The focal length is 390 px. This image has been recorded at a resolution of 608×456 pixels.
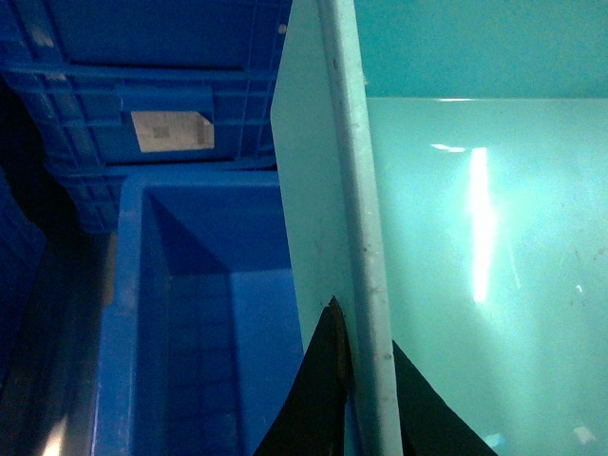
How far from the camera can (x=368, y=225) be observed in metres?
0.063

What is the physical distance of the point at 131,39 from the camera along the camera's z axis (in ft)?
1.241

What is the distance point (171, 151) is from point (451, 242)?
437 millimetres

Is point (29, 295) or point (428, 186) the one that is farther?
point (29, 295)

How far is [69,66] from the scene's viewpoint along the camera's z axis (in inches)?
15.08

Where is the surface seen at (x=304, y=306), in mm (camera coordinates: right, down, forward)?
(-2, 26, 145)

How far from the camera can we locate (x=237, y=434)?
1.278ft

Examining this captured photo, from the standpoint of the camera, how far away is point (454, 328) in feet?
0.559

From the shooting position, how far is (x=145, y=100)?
42.5cm

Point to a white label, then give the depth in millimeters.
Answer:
[170, 132], 485 millimeters

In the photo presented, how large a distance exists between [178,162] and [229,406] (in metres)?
0.325

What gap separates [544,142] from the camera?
203mm

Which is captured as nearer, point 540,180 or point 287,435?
point 287,435

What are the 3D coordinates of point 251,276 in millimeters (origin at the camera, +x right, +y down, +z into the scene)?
(-73, 48, 474)

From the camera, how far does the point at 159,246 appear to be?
36.7 cm

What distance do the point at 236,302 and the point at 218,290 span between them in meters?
0.026

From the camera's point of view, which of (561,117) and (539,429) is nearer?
(539,429)

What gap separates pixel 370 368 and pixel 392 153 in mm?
129
